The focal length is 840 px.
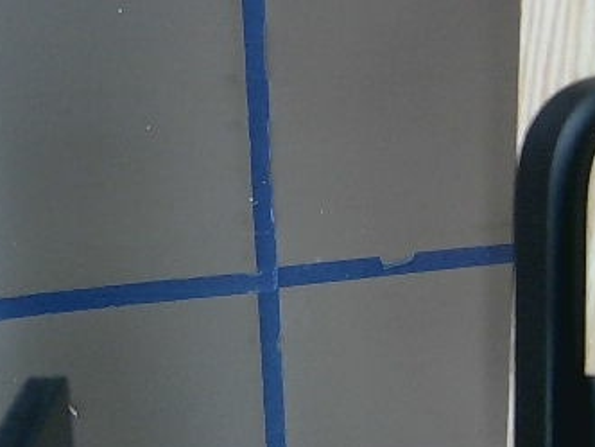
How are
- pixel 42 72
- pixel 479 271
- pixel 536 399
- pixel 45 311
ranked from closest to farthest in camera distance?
1. pixel 536 399
2. pixel 42 72
3. pixel 45 311
4. pixel 479 271

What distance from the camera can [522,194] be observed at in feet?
0.46

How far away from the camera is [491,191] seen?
0.39m

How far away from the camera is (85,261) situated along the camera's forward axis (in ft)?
1.17

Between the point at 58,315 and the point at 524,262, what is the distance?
0.862ft

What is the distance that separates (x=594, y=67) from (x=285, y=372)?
22.3 cm

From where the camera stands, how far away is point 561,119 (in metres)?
0.14

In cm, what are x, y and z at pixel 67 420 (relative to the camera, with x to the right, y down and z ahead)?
(-3.9, 3.3, 14.0)

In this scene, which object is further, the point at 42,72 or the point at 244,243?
the point at 244,243

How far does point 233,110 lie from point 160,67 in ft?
0.12

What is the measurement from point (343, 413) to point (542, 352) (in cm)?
27.1

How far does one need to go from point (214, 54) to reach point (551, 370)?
0.804 feet

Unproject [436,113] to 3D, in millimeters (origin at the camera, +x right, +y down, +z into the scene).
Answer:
(62, -49, 376)

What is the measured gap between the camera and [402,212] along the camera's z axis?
1.256 feet

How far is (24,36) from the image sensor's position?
332 mm

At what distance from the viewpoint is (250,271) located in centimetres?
37.4

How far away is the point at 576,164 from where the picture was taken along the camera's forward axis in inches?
5.33

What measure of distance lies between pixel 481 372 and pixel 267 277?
0.383 ft

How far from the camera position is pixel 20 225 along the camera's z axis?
348mm

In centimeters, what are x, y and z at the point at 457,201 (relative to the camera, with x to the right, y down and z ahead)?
(7.3, -1.0, 38.7)

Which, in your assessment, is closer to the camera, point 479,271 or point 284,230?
point 284,230

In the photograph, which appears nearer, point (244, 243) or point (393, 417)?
point (244, 243)

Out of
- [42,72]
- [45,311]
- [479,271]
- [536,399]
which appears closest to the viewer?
[536,399]
